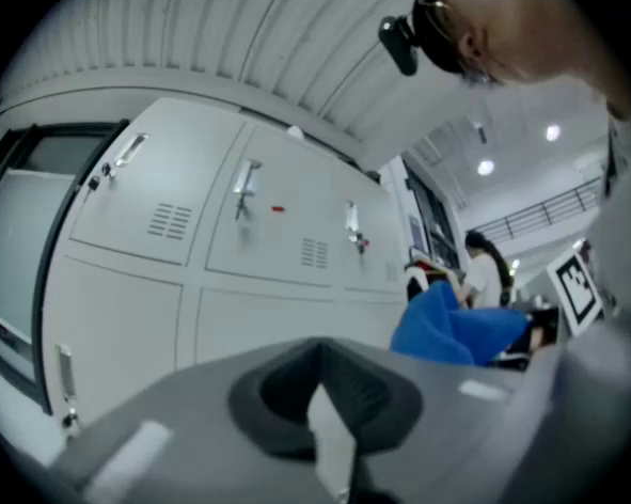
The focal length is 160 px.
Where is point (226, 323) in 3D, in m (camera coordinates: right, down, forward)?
(-0.143, 0.114, 0.228)

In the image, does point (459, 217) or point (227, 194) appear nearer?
point (227, 194)

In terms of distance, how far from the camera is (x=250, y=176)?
0.329m

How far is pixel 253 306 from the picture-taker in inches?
10.15

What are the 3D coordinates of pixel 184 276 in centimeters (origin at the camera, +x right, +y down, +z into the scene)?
(-21.0, 3.7, 21.5)

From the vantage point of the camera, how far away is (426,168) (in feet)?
10.523

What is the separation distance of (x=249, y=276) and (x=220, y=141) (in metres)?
0.331

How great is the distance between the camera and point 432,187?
3507 mm

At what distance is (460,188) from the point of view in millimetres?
3541

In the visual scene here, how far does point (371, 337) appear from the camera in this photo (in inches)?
14.46

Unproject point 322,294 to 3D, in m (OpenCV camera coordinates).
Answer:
(0.016, 0.090, 0.336)

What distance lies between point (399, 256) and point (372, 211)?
19.1 cm

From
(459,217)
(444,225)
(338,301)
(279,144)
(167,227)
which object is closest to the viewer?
(167,227)

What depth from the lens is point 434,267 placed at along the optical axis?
1.036 m

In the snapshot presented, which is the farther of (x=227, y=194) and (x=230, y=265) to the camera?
(x=227, y=194)

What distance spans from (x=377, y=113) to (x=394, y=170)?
46.13 inches

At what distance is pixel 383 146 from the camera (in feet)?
4.086

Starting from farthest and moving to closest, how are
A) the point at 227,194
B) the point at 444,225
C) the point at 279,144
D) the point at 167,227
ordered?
the point at 444,225 > the point at 279,144 > the point at 227,194 > the point at 167,227

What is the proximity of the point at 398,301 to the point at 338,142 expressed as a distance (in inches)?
56.69

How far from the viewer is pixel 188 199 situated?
0.813 ft

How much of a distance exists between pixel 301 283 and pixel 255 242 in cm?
12.0

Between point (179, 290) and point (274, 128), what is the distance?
19.36 inches
